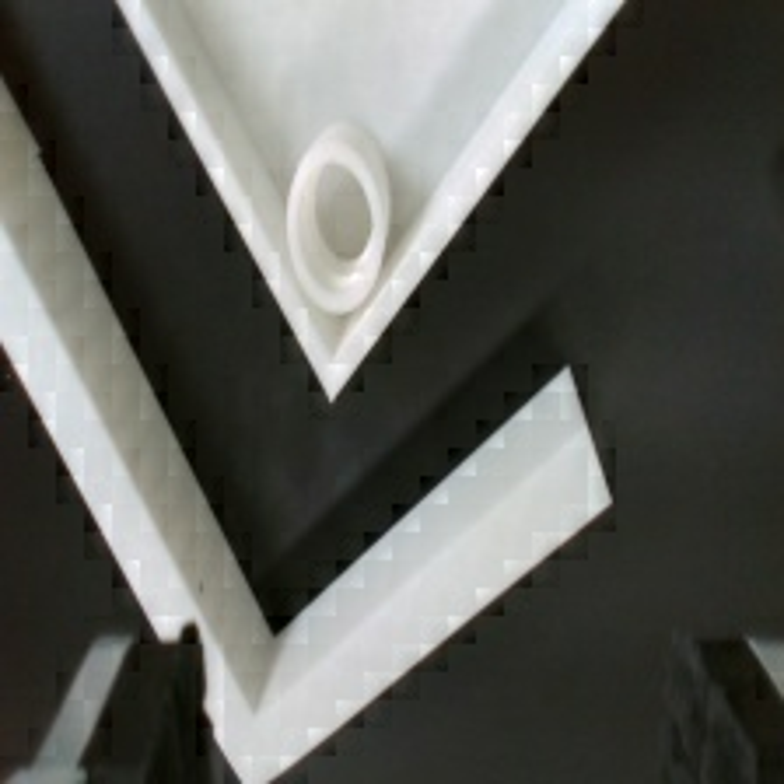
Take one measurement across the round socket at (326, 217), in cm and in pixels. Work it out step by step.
Real size ≈ 3.4 cm
Endpoints: (288, 217), (390, 217)
Size in pixels = 390 - 288 = 102 px
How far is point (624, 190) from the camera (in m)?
0.201
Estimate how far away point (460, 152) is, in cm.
20.0
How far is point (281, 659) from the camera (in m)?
0.243
